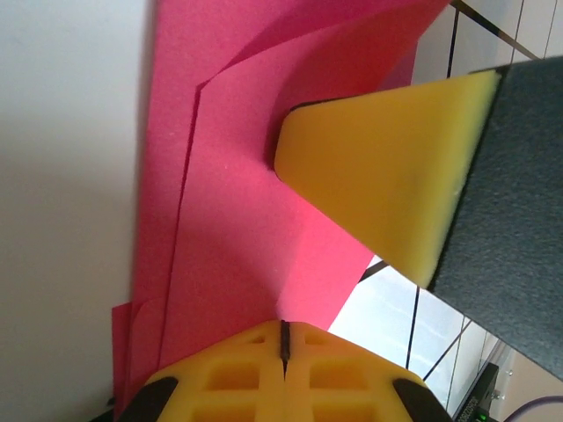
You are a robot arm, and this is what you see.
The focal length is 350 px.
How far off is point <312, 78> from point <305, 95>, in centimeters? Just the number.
0.4
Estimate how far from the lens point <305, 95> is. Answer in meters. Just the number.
0.081
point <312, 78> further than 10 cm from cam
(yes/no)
No
